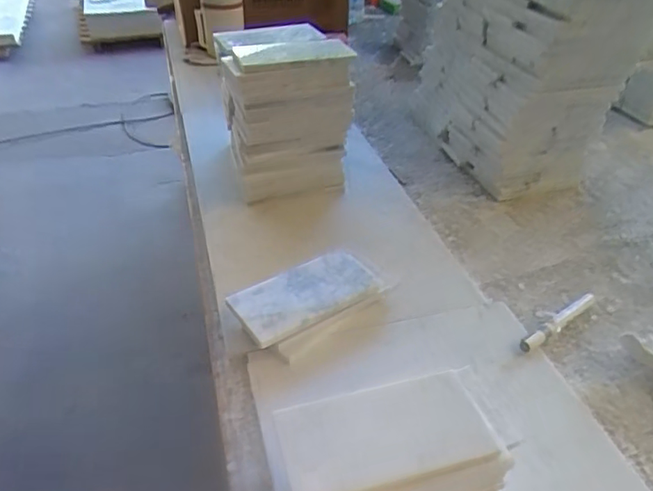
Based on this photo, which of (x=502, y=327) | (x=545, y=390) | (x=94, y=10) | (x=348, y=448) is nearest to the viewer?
(x=348, y=448)

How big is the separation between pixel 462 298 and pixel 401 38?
91.5 cm

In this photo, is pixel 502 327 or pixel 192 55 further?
pixel 192 55

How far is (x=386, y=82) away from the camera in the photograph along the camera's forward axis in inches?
45.63

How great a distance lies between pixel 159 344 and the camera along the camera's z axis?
1533 millimetres

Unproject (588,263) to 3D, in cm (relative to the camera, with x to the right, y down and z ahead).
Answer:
(34.3, 2.4, 69.6)

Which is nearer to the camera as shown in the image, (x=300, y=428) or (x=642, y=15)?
(x=300, y=428)

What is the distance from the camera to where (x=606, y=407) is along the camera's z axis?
1.719 ft

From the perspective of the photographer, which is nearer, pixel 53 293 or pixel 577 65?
pixel 577 65

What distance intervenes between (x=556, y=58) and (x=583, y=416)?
462 millimetres

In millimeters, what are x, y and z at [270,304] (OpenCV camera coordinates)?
(-59, 61, 558)

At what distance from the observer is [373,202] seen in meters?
0.75

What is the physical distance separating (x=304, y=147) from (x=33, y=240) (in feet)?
3.98

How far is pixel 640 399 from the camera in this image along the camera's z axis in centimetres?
53.2

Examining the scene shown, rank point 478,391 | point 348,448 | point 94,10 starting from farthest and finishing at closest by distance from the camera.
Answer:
point 94,10 → point 478,391 → point 348,448

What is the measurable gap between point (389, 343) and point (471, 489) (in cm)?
17.8

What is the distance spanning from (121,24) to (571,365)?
1.94 metres

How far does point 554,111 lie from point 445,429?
0.54 metres

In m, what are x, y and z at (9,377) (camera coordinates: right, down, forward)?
(-0.831, 0.347, 1.409)

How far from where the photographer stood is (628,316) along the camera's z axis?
62.5cm

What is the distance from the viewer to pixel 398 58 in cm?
128.4

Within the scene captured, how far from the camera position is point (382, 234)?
27.18 inches

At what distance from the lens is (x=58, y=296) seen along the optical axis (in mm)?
1551
